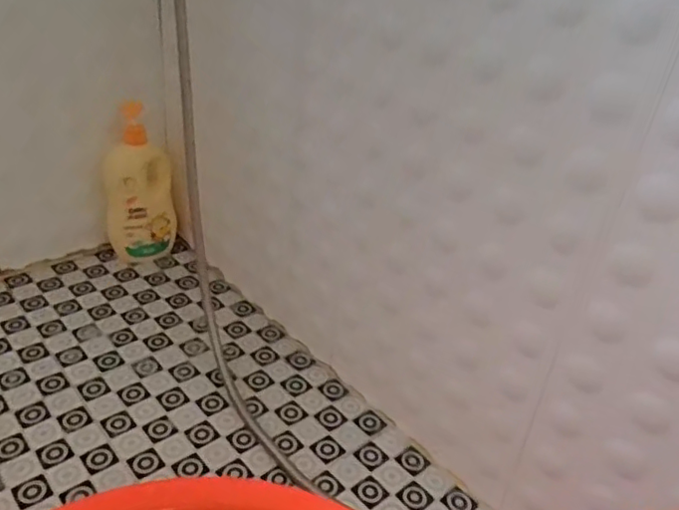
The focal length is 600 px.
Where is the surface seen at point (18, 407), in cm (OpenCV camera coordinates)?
(-40.9, 19.5, 76.3)

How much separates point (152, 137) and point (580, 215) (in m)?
0.75

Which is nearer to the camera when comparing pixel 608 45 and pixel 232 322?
pixel 608 45

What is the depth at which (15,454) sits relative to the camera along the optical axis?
702 mm

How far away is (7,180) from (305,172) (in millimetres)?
526

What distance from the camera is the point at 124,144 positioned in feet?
3.35

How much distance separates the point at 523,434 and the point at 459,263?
195 millimetres

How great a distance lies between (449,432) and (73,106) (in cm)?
76.8

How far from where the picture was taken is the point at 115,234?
3.445ft

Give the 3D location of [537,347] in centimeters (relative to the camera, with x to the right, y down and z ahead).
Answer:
(19.2, 9.0, 58.3)

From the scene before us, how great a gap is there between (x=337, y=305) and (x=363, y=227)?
0.376ft

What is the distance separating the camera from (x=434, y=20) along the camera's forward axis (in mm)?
567

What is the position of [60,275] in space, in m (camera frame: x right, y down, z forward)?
(-0.479, 0.035, 1.026)

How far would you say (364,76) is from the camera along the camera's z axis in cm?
68.6

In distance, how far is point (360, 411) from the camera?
82.0 cm

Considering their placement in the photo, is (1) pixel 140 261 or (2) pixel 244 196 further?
(1) pixel 140 261

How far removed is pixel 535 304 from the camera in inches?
22.42

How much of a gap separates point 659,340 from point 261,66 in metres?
0.55

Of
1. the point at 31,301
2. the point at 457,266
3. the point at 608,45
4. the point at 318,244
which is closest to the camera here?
the point at 608,45

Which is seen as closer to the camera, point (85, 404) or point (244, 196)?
point (85, 404)

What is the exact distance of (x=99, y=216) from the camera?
1.06 metres

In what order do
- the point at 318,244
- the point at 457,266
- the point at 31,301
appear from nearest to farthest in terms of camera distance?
the point at 457,266, the point at 318,244, the point at 31,301

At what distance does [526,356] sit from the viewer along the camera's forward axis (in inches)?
23.43
